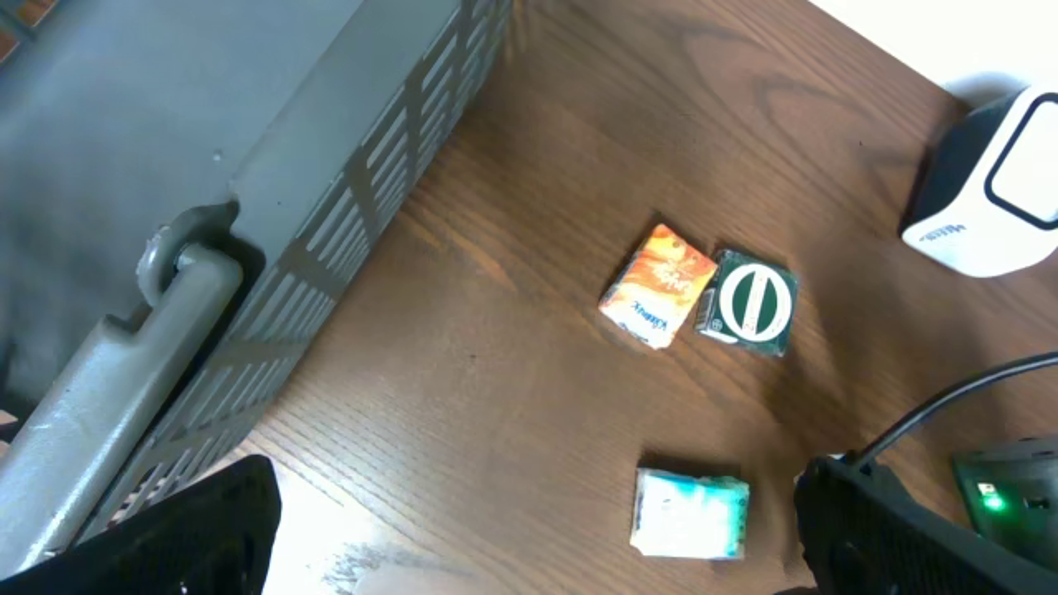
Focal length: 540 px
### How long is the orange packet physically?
7.4 cm

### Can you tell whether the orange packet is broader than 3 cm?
yes

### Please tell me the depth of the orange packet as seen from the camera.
36.9 cm

